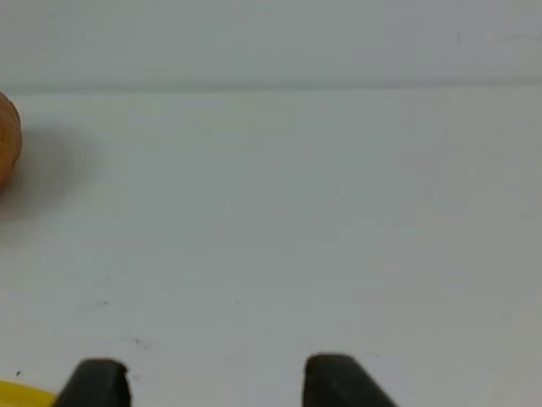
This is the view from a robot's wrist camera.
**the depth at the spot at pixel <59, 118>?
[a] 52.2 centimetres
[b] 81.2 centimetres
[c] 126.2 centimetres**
[a]

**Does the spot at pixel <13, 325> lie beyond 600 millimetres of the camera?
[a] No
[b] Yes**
[a]

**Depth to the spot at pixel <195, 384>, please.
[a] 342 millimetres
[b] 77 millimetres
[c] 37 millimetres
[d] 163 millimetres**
[a]

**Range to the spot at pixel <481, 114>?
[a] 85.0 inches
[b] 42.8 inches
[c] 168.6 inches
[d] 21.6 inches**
[d]

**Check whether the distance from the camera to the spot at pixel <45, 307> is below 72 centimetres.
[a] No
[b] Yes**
[b]

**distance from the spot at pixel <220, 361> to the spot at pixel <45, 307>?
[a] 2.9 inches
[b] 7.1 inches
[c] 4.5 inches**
[a]

